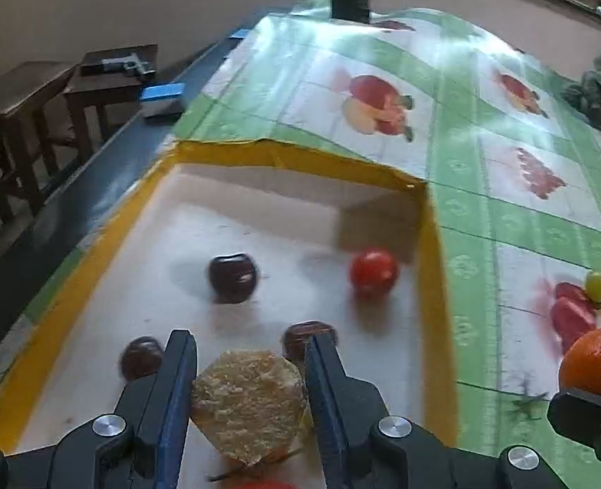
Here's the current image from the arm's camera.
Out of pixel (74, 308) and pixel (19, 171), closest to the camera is pixel (74, 308).
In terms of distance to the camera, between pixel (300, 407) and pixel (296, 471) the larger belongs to pixel (296, 471).
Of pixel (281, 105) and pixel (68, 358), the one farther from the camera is pixel (281, 105).
